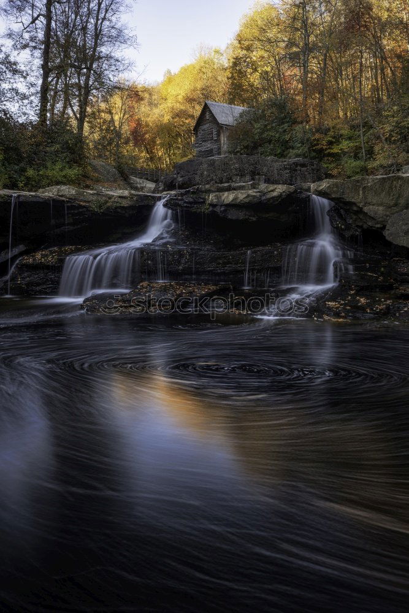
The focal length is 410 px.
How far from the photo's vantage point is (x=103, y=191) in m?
14.9

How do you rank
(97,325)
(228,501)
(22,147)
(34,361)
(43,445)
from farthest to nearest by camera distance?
(22,147) → (97,325) → (34,361) → (43,445) → (228,501)

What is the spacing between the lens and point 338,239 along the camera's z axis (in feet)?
38.6

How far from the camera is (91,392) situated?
4.12m

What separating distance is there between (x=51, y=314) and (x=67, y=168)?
34.2 feet

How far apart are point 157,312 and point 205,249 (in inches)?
123

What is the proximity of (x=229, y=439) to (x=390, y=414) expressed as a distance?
4.89 ft

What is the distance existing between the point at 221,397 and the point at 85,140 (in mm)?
20449

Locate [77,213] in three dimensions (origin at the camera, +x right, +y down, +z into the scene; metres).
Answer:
(-4.21, -3.08, 13.43)

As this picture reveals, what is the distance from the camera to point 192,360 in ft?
18.3

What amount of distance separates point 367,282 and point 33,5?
72.2 feet

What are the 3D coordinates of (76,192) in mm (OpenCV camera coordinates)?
(-4297, -3853, 13656)

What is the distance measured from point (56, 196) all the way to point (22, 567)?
13128 millimetres

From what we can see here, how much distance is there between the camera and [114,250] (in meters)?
12.5

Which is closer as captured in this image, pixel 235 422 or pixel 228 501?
pixel 228 501

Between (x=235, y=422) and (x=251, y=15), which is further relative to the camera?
(x=251, y=15)

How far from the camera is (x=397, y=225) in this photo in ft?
32.3

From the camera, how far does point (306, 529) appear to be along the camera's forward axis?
1.76 m

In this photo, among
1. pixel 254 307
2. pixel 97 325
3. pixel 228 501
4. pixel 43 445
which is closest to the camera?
pixel 228 501

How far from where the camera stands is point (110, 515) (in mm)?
1864

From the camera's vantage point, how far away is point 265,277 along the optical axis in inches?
446

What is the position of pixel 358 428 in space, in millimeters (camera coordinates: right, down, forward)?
(1158, 920, 3049)

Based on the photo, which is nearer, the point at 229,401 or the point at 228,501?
the point at 228,501
